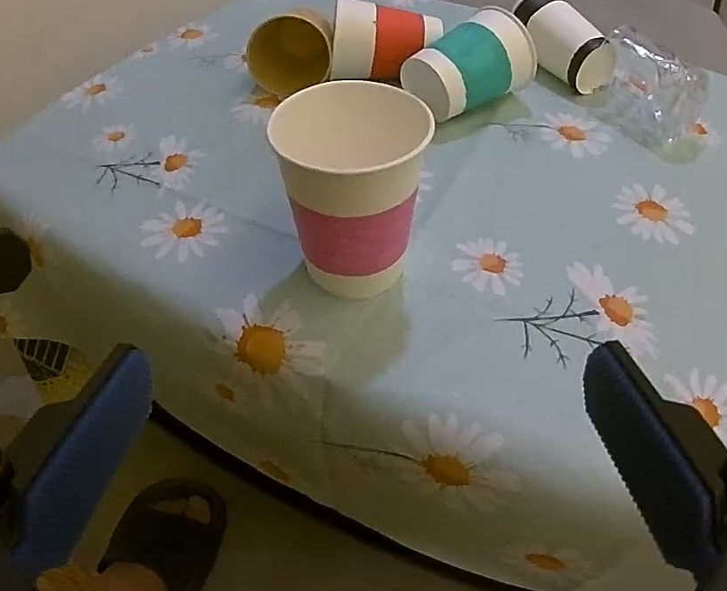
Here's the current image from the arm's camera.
Query: Guess how far point (x=605, y=501) is from the lens. In centimeters, please. A rough figure will do. Digits only.
Result: 21
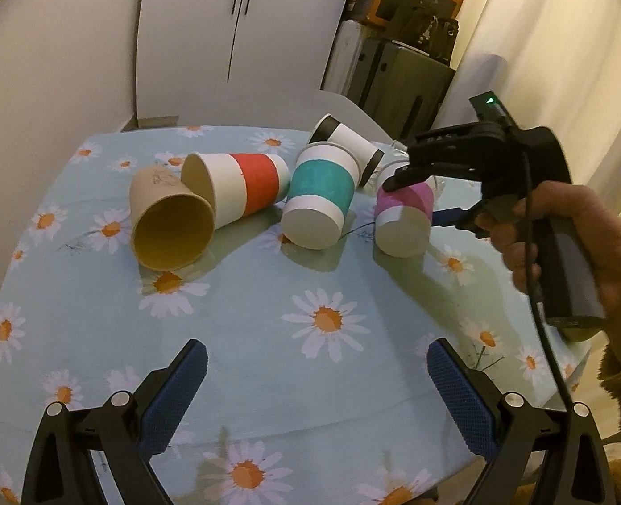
Query: Guess how far point (x=315, y=96) is from the lens. In centimeters, please. A rough figure will do. Digits only.
Result: 76
